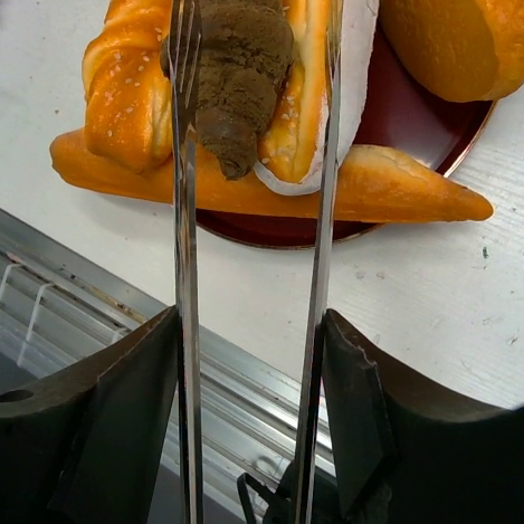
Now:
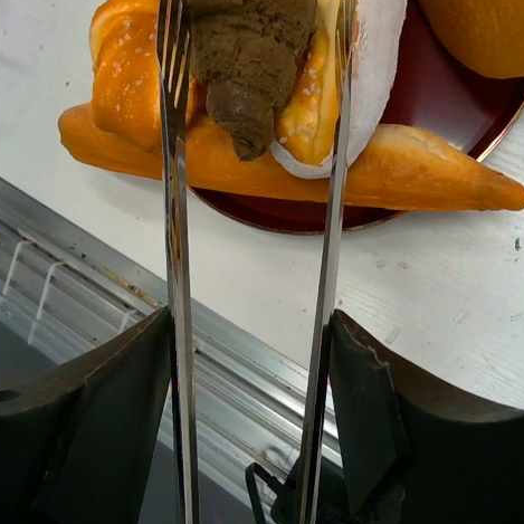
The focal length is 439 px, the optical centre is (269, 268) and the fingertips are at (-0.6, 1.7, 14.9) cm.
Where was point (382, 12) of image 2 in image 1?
[351, 46]
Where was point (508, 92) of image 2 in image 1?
[470, 114]
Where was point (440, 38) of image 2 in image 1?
[407, 67]
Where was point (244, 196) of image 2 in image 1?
[230, 213]
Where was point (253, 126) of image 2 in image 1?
[238, 149]
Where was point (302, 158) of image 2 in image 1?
[283, 176]
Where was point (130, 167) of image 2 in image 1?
[120, 188]
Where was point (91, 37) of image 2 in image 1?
[83, 68]
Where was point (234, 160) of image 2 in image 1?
[220, 180]
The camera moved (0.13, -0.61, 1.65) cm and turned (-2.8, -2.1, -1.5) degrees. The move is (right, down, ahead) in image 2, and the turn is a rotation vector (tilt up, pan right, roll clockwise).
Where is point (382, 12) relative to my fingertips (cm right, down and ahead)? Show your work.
In image 1: (351, 46)
Lens distortion: small
Corrected for the turn = (351, 46) rotated by (2.8, 2.1, 1.5) degrees = (376, 19)
Shift in y = 19 − 12 = 7 px, too small to triangulate
Depth by eye ≈ 20.9 cm
Right of the camera = (x − centre x) × depth / focal length = (382 − 269) × 20.9 / 439 = 5.4 cm
Down from the camera = (y − centre y) × depth / focal length = (12 − 268) × 20.9 / 439 = -12.2 cm
From the fingertips = (right, down, depth) − fingertips = (5.4, -12.2, 20.9) − (-0.6, 1.7, 14.9) = (6.0, -13.9, 6.0) cm
Would closing now pinch that exact spot? no
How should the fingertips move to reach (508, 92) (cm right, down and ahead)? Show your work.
In image 1: (470, 114)
Lens distortion: small, but the parallax is too slight for a reliable depth
Depth by eye ≈ 27.2 cm
Right of the camera ≈ 15.0 cm
Down from the camera ≈ -11.1 cm
From the fingertips = (right, down, depth) − fingertips = (15.0, -11.1, 27.2) − (-0.6, 1.7, 14.9) = (15.6, -12.8, 12.3) cm
Would closing now pinch that exact spot? no
